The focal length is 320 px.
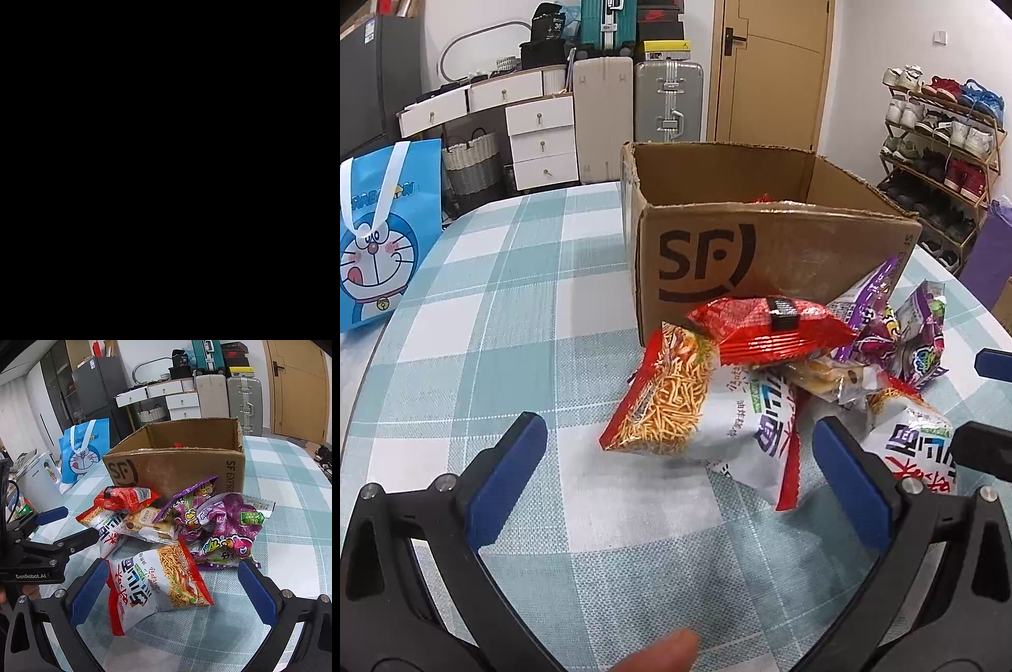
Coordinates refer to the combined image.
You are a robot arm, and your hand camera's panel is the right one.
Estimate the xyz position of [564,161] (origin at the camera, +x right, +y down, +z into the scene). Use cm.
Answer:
(-85.7, -132.7, 205.8)

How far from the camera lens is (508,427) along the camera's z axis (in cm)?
24.6

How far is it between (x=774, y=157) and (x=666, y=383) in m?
0.37

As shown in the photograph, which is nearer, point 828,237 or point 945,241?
point 828,237

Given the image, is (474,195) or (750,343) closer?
(750,343)

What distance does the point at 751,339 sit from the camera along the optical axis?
184 mm

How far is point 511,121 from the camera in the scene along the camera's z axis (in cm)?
169.6

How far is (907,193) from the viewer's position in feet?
6.78

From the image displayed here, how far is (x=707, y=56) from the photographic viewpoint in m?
2.11

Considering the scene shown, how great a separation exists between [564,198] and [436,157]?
1.042ft

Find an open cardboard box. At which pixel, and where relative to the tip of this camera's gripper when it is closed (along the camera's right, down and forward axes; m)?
(771,259), offset (0.074, -0.092, 0.107)

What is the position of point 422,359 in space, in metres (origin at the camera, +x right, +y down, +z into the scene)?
(-0.294, 0.029, 0.282)

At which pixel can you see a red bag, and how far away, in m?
(765, 331), 0.186 m

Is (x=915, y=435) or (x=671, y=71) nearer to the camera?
(x=915, y=435)

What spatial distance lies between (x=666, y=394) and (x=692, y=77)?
2.60 metres

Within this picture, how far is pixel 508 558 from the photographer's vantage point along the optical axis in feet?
0.53

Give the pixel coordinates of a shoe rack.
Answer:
(941, 156)

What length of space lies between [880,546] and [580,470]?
0.22m

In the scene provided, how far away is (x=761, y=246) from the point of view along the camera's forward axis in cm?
22.8

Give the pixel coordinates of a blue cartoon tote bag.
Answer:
[372,238]

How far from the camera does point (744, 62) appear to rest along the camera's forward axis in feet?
7.26
